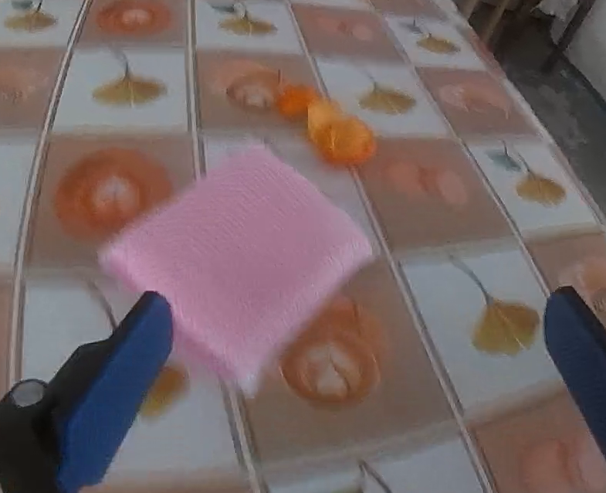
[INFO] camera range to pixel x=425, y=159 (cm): 32.3
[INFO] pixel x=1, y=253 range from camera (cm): 20.6
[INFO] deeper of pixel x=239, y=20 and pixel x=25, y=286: pixel x=239, y=20
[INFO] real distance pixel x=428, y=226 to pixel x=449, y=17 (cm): 35.5
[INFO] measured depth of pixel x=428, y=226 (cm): 28.4
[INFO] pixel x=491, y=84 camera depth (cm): 41.7
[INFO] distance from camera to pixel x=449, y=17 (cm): 50.4
